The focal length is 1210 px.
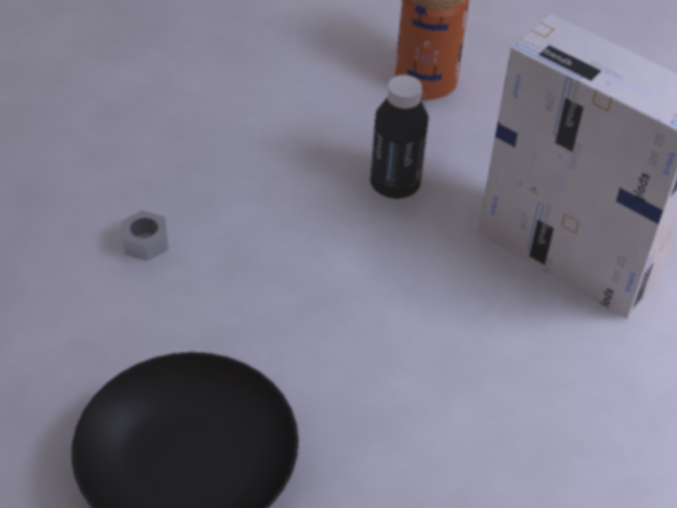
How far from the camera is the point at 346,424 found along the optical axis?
0.963 metres

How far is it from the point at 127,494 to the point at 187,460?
0.173 ft

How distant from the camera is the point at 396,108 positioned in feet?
3.500

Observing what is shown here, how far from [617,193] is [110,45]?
58.2cm

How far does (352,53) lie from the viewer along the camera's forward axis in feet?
4.195

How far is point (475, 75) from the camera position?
4.140 feet

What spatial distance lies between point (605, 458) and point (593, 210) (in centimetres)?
20.2

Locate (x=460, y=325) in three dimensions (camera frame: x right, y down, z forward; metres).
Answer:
(0.105, 0.061, 1.035)

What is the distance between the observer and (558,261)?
105.9 centimetres

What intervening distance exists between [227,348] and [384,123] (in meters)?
0.246

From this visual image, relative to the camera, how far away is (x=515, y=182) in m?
1.035

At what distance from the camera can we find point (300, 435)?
3.134ft

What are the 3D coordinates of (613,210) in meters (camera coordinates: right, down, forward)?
(0.225, -0.036, 0.979)

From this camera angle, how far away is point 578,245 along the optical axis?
40.58 inches
